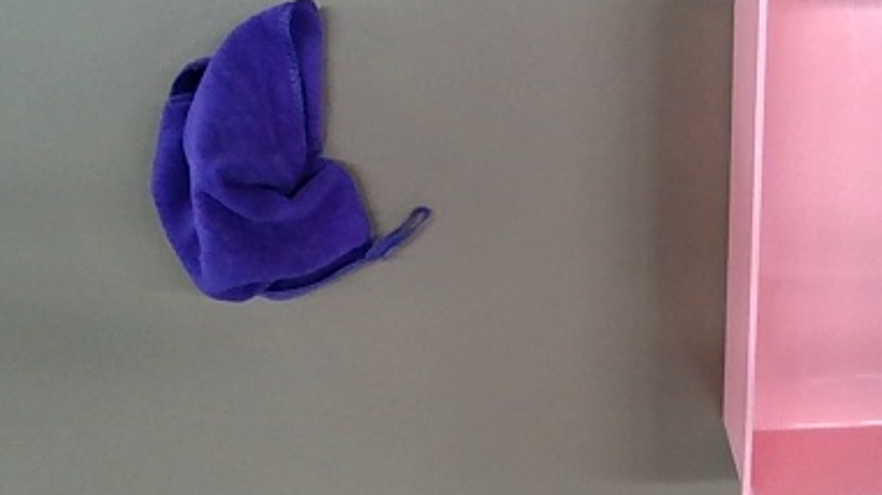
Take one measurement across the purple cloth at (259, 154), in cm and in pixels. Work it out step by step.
Physical span ≈ 15.1 cm
Edge pixels: (206, 58), (328, 279)
Span in the image = √((328 - 206)² + (279 - 58)²) = 252 px
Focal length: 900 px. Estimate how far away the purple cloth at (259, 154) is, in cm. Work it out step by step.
Depth = focal length × physical span / span in the image = 900 × 15.1 / 252 = 53.9 cm
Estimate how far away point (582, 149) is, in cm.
57.0
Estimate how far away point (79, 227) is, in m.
0.568
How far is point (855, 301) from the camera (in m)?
0.598
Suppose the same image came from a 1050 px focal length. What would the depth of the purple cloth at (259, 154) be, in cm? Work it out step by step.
Depth = focal length × physical span / span in the image = 1050 × 15.1 / 252 = 62.9 cm
